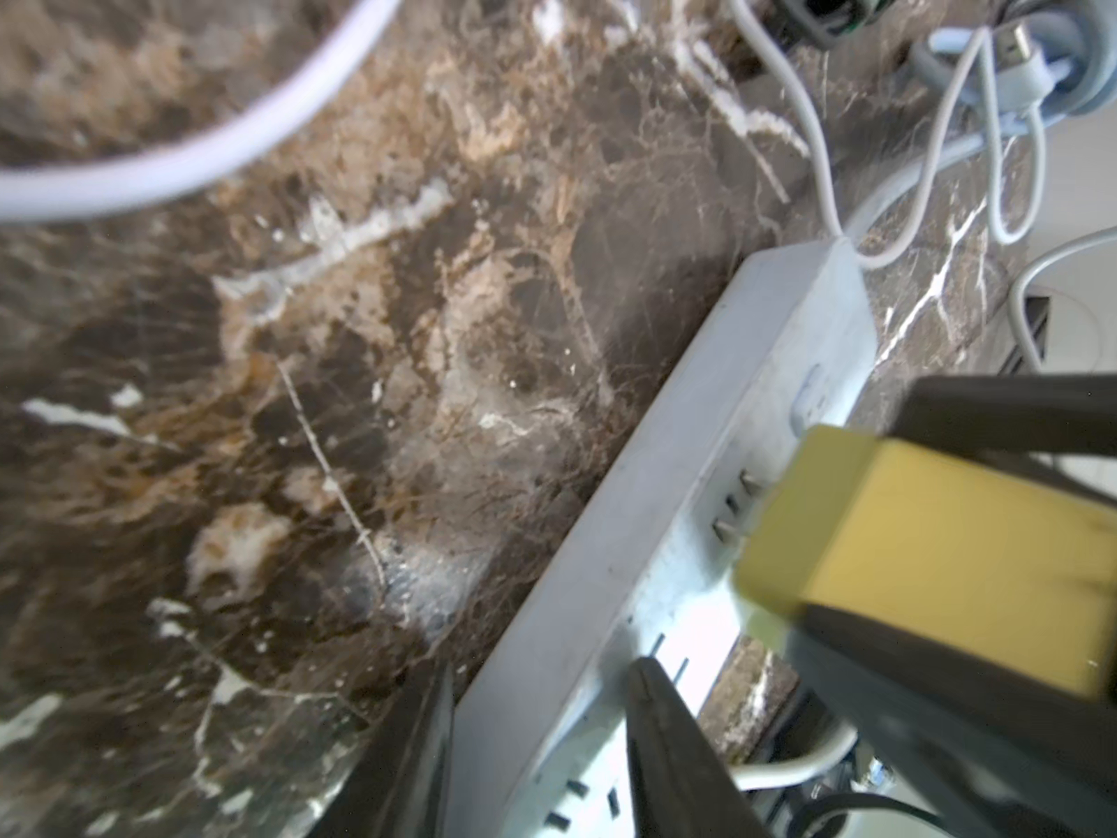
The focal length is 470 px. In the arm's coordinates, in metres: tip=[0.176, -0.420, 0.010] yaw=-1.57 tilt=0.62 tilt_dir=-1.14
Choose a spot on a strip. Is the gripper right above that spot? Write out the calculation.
Strip: pixel (725, 406)
Going straight down, the gripper lands at: (533, 684)
Offset right in the image ≈ 0.050 m
Offset up in the image ≈ 0.048 m
Image right, in the arm's axes = (cos(yaw), sin(yaw)) = (cos(-1.57), sin(-1.57)) = (0.001, -1.000)
Image up, in the arm's axes = (-sin(yaw), cos(yaw)) = (1.000, 0.001)
Move = offset right × image right + offset up × image up = 0.050 × (0.001, -1.000) + 0.048 × (1.000, 0.001) = (0.048, -0.050) m
New position = tip + move = (0.176, -0.420) + (0.048, -0.050) = (0.224, -0.470) m
Length of the move = √(0.048² + (-0.050)²) = 0.069 m
Lined up (within 0.02 m)? 0.069 ≥ 0.02, so no
